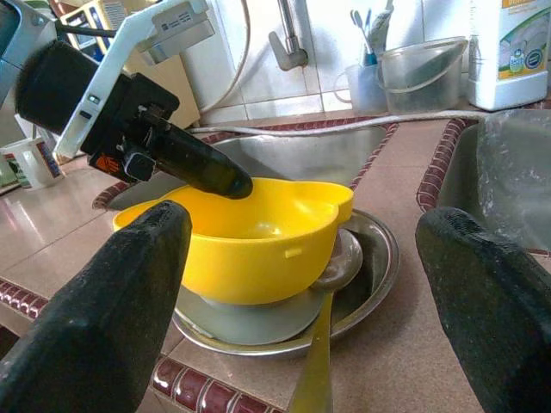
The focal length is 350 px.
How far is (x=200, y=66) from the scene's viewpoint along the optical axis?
760mm

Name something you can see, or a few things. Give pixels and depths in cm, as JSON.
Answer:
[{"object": "metal spoon", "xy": [322, 345], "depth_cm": 14.9}, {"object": "smaller grey bowl", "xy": [250, 316], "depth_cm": 19.3}]

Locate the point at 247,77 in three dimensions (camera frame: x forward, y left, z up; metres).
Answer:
(0.714, 0.056, 0.258)

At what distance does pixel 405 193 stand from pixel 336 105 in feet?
1.25

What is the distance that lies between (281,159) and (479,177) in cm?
33.8

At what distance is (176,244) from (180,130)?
0.14 m

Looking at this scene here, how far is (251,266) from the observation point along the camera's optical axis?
16.0 centimetres

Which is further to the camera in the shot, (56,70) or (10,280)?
(10,280)

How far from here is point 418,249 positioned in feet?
0.33

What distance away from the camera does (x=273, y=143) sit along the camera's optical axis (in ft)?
2.12

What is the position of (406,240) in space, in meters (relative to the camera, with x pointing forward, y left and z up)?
(0.245, -0.094, -0.027)

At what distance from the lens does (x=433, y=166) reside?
0.34 meters

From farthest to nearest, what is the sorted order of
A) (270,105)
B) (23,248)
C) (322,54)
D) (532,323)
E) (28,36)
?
(270,105) → (322,54) → (23,248) → (28,36) → (532,323)

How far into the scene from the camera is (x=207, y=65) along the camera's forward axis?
2.460 ft

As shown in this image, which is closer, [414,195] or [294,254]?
[294,254]

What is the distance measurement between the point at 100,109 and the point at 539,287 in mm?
182

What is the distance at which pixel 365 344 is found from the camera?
0.568 feet

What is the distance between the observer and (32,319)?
0.944 feet
